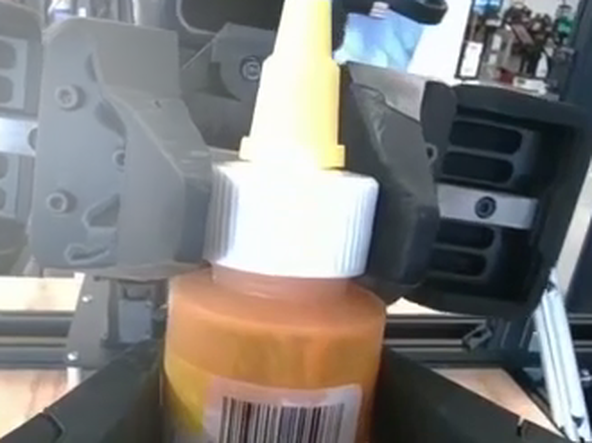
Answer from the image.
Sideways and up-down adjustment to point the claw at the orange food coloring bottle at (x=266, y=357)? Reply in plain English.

Needs 0.4 cm to the left and 1.6 cm up to point at the orange food coloring bottle at (x=266, y=357).

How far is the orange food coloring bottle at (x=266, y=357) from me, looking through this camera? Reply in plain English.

Maybe 8.3 cm.

